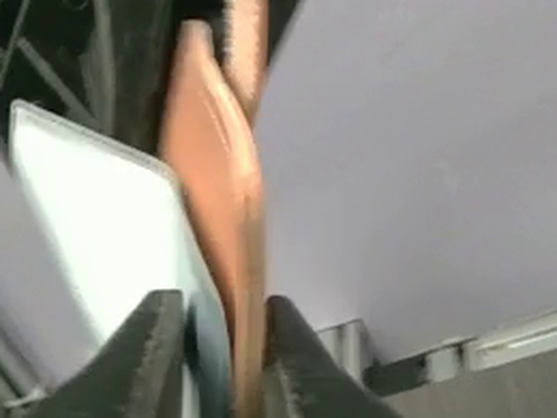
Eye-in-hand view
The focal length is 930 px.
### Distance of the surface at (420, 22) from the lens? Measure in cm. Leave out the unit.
63.3

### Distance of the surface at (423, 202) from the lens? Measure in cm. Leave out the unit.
71.2

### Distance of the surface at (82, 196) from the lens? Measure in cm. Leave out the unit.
17.8

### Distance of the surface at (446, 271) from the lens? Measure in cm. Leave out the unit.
74.5

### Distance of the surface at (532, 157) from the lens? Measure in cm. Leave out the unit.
68.2

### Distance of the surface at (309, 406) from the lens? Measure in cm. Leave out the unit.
9.5

